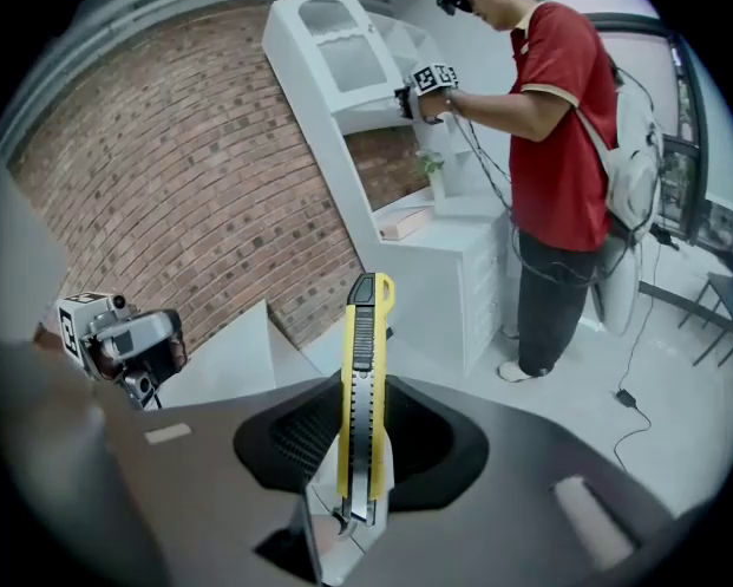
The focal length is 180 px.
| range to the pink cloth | not in frame |
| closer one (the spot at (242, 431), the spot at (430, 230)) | the spot at (242, 431) |
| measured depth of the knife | 107 mm |
